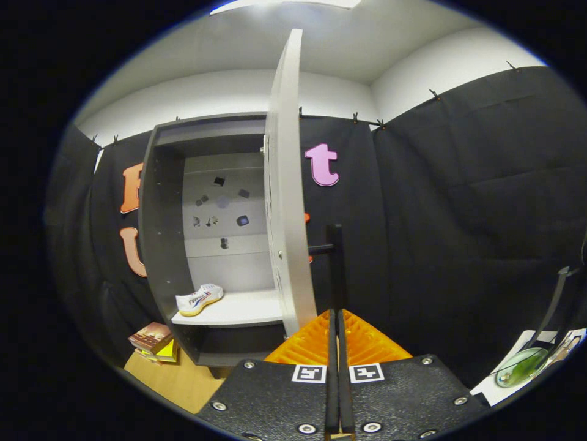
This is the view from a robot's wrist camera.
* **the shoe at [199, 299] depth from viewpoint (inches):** 19.7
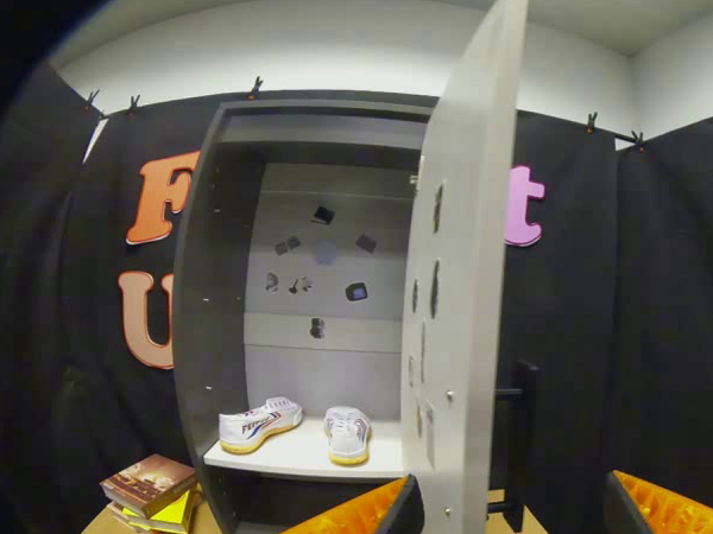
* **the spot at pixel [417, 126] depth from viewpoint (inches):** 22.1
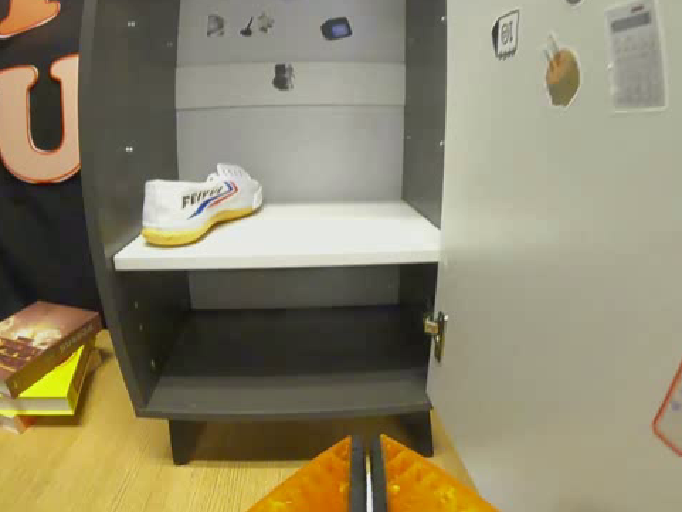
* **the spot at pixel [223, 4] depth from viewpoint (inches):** 24.3
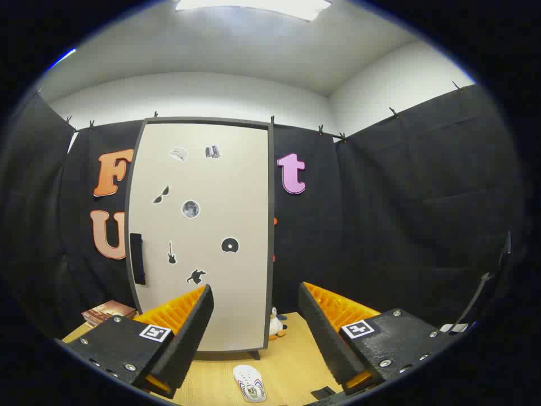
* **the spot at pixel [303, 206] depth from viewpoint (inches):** 48.0
